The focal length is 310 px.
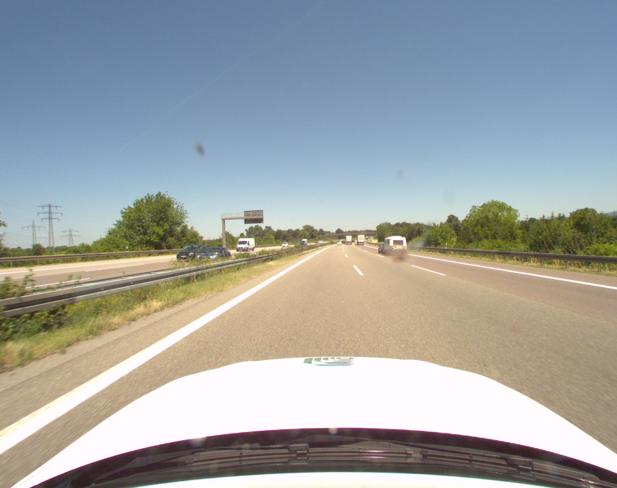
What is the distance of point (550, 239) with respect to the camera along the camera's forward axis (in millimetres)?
22564

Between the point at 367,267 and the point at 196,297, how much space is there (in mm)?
11209

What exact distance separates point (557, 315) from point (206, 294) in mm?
8925

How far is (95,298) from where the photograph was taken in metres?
7.09

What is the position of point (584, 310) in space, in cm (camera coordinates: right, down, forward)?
(601, 142, 643)

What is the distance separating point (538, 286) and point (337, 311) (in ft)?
24.8

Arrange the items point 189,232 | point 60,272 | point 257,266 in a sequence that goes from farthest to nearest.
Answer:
point 189,232
point 60,272
point 257,266

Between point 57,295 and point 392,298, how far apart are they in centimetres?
723

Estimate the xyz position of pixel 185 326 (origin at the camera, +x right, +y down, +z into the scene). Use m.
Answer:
(-2.24, 1.50, 5.85)

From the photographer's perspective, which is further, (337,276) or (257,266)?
(257,266)

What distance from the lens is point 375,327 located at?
215 inches

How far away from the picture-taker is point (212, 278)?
12.0 meters

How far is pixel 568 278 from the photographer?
11867mm

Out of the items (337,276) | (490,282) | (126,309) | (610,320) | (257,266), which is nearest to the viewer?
(610,320)

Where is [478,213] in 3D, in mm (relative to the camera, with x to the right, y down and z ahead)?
(41889, -7417, 73740)

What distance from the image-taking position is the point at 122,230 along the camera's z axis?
1754 inches

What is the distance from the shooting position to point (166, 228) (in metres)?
48.4

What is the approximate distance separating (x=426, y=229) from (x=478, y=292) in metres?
52.0

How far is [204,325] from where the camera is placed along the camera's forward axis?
19.2 ft

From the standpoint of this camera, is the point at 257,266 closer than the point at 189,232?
Yes

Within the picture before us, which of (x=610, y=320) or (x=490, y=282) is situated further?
(x=490, y=282)

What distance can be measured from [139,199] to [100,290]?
4438 centimetres

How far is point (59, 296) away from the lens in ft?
20.0
